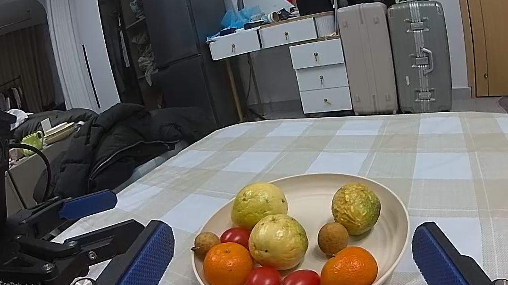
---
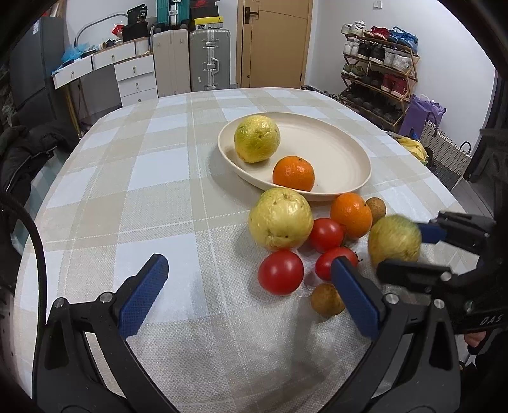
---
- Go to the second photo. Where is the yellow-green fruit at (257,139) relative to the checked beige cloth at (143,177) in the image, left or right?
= right
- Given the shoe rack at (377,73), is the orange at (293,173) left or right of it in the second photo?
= left
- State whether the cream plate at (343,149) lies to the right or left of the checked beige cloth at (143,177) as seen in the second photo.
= right
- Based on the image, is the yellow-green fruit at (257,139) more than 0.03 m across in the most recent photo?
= yes
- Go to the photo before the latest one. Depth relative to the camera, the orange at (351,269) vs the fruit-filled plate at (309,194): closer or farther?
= closer
